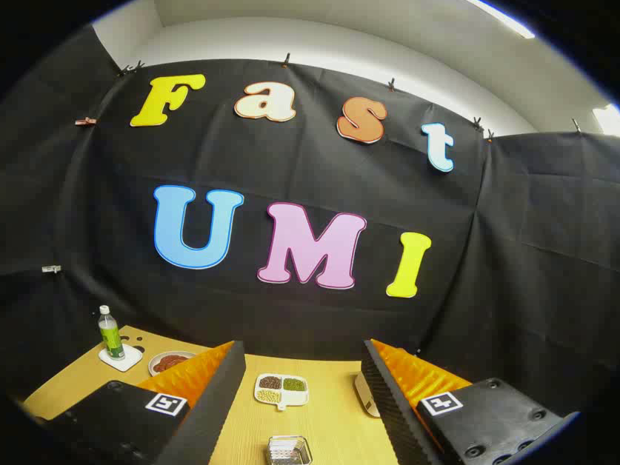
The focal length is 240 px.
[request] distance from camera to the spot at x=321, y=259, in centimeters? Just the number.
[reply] 84.3
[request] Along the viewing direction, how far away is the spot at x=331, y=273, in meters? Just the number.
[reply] 0.849
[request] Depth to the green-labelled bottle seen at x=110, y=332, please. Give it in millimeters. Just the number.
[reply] 495
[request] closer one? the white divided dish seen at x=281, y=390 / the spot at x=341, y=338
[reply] white divided dish seen at x=281, y=390
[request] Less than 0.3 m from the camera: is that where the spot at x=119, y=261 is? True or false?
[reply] false
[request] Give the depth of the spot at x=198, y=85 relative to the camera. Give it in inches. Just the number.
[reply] 29.0
